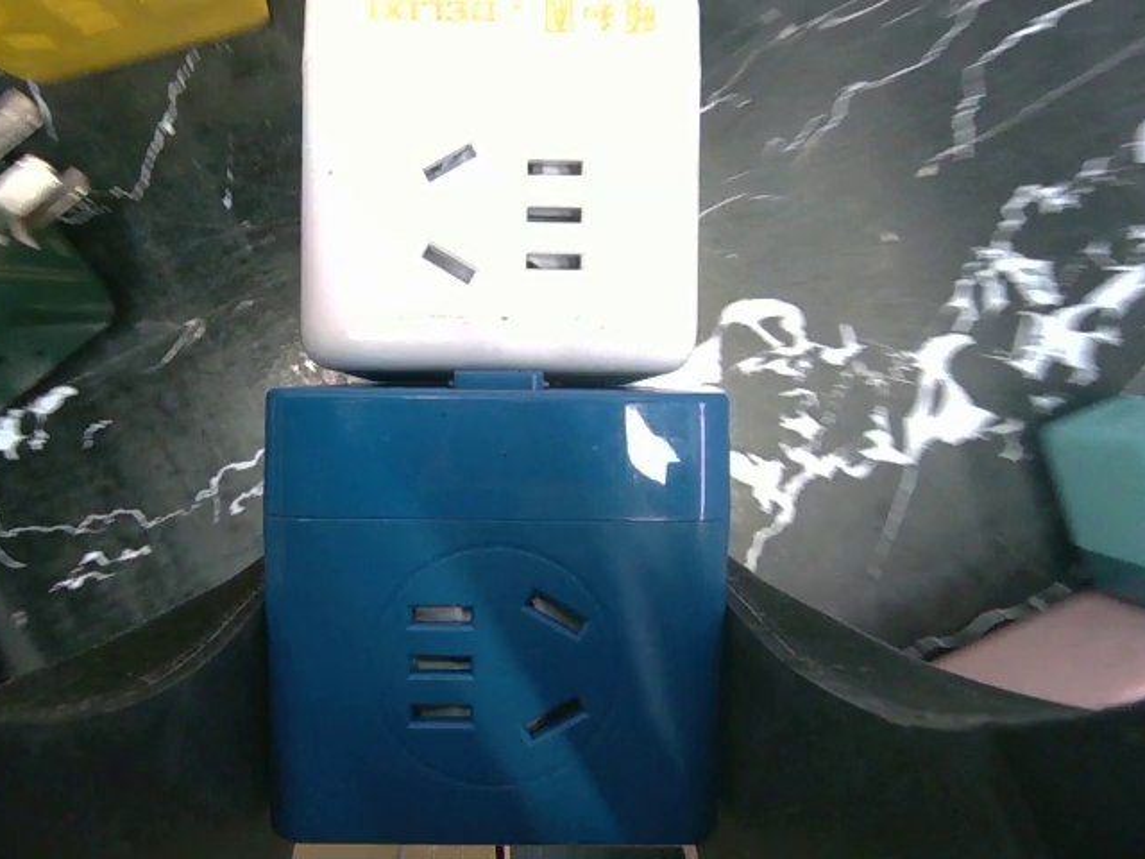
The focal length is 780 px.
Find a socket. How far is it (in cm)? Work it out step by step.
Position in the image: (498, 233)
Edge pixels: (303, 189), (696, 189)
Size in the image = 696 − 303 = 393 px
Real size ≈ 5.3 cm
Distance = focal length × real size / size in the image = 780 × 5.3 / 393 = 10.5 cm
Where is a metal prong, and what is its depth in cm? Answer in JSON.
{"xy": [8, 124], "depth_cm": 15.3}
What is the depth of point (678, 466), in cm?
9.7
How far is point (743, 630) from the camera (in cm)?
9.4
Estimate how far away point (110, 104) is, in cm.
18.1
